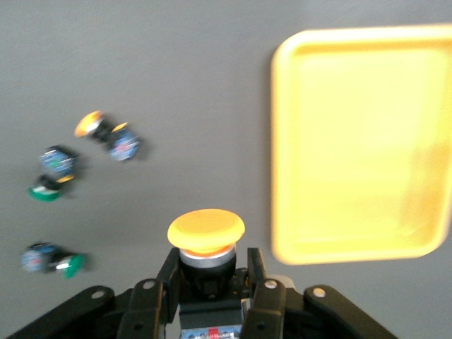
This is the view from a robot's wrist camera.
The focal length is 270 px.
Question: Where the yellow-capped button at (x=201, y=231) is the reference, is the yellow tray at (x=361, y=97) right or left of it in the photo?
Answer: right

Question: Is the yellow-capped button thinner than 2 centimeters in width? Return a boolean.
Answer: false

Question: The yellow-capped button won't move. To reach it, does the yellow tray at (x=361, y=97) go up or down in the image?
Answer: down

Question: Is the yellow tray at (x=361, y=97) at a larger or smaller distance from the camera than the yellow-capped button? Say farther or closer.
Answer: farther

